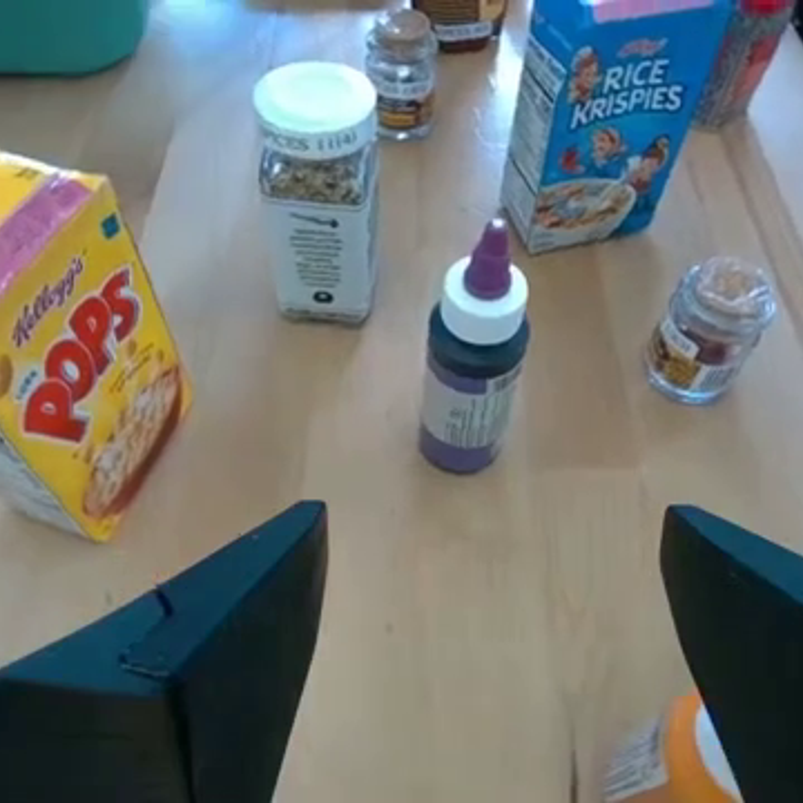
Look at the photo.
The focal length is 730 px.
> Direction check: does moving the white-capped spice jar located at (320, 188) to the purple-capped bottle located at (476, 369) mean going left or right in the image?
right
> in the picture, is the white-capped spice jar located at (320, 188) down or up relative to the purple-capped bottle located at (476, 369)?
up
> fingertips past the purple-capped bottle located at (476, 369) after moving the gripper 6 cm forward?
no
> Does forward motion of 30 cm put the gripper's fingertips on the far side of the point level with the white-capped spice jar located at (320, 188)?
yes
